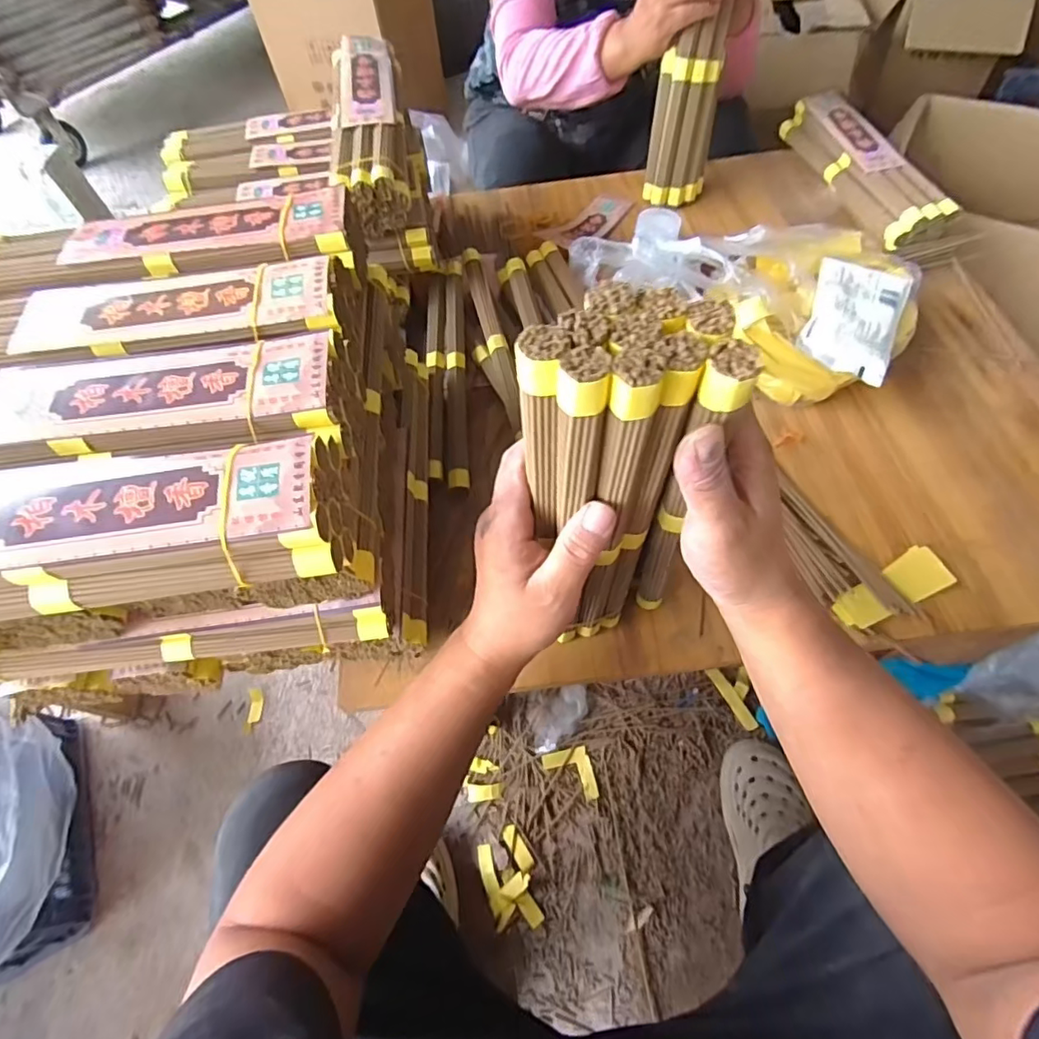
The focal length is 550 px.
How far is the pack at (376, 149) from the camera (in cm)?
62.7
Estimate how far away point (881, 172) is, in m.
0.73
